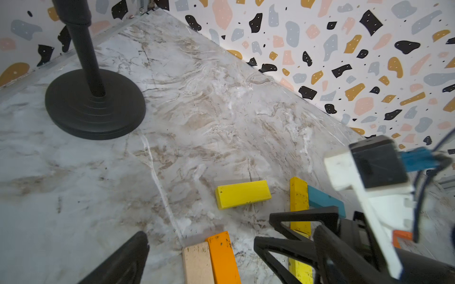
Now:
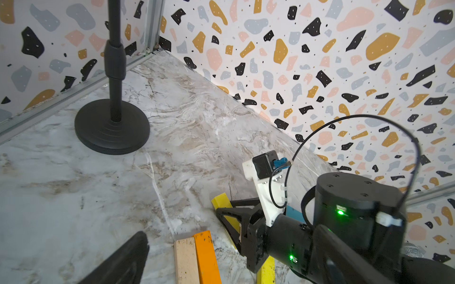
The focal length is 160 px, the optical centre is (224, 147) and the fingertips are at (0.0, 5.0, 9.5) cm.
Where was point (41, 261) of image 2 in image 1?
out of view
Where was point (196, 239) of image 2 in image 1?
[210, 244]
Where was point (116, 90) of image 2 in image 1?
[84, 49]
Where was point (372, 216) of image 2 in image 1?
out of view
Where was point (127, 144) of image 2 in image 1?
[115, 125]
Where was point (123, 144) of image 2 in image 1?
[111, 125]
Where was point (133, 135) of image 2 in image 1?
[123, 114]
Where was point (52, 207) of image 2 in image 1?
[18, 213]
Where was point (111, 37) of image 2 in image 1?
out of view
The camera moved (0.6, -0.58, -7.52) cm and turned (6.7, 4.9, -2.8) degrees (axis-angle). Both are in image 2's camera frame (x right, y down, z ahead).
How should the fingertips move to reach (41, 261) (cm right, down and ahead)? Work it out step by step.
Match in image 1: out of view, so can't triangulate
Depth by eye ~ 17.8 cm
Right of the camera ~ -20.5 cm
Down from the camera ~ 11.9 cm
Offset = (right, down, depth) - fingertips = (-20.5, 11.9, 17.8) - (0.0, 5.0, 9.5) = (-20.5, 6.9, 8.3) cm
Is that point where the fingertips would close? no
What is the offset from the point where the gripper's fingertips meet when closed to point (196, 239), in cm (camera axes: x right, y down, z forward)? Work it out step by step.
Match in image 1: (210, 244)
Lens distortion: small
Without the rotation = (210, 244) rotated by (-6.7, -4.9, 2.8) degrees = (189, 272)
Parallax in y = 272 - 239 = 33 px
Pixels from centre = 272 - 147 = 125 px
Depth = (focal length * move down - pixels from centre * move ahead) / parallax = (160 * (-0.58) - 125 * (-7.52)) / 33 = (-92.8 - (-940)) / 33 = 847.2 / 33 = 25.7 cm
Right of the camera ~ -4.6 cm
Down from the camera ~ 13.9 cm
Offset = (right, down, depth) - fingertips = (-4.6, 13.9, 25.7) - (0.0, 5.0, 9.5) = (-4.6, 8.9, 16.2) cm
Is that point where the fingertips would close? no
